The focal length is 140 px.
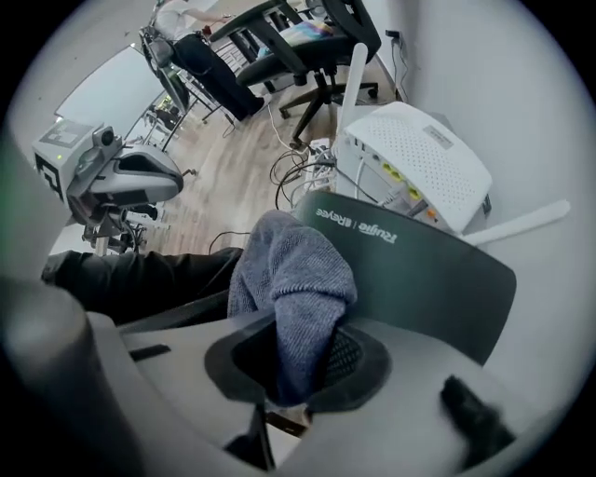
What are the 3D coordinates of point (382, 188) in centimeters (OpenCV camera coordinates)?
(9.6, -5.7, 14.8)

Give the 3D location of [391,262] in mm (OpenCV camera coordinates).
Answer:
(70, 20, 97)

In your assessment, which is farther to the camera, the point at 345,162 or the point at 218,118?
the point at 218,118

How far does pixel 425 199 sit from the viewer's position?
0.111 metres

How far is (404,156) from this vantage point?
0.391ft

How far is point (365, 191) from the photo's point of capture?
6.19 inches

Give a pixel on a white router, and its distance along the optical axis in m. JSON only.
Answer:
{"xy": [419, 158], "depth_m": 0.113}

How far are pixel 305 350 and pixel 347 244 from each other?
8.0 centimetres

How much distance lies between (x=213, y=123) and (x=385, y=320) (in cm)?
221.1

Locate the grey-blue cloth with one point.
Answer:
[293,270]

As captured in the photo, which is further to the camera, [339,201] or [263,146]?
[263,146]

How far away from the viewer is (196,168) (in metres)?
1.117

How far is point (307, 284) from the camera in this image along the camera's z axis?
7.2 centimetres

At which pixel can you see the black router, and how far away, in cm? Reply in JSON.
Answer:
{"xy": [428, 270], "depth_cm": 8.6}

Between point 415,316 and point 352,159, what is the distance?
0.194 meters

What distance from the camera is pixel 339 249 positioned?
0.366 ft

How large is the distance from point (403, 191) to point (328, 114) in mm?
917

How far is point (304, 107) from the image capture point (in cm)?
80.4

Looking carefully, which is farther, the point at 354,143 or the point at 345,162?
the point at 345,162

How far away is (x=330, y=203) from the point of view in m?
0.123
